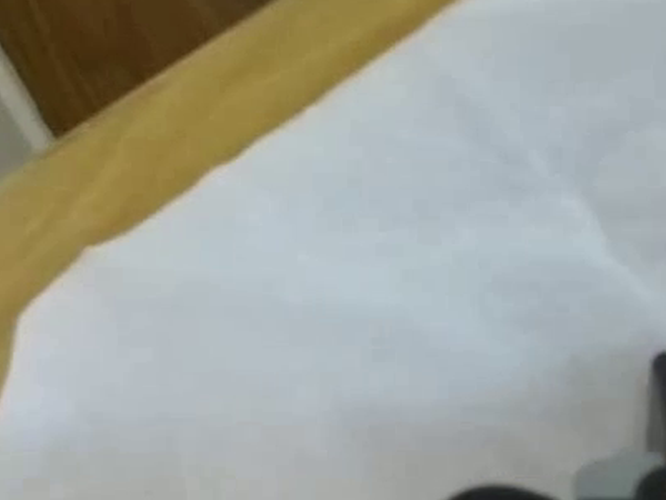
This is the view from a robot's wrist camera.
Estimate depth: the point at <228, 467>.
Its depth is about 7.2 in.
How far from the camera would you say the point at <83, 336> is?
The point at <83, 336> sits about 7.4 in away.
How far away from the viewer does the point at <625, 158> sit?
I'd estimate 6.7 in.
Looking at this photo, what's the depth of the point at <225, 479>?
It's about 7.2 in away.
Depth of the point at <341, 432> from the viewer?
Close to 7.1 in.
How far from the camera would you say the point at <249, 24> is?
Roughly 7.4 in from the viewpoint.
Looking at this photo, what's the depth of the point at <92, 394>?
The point at <92, 394> sits about 7.4 in away.
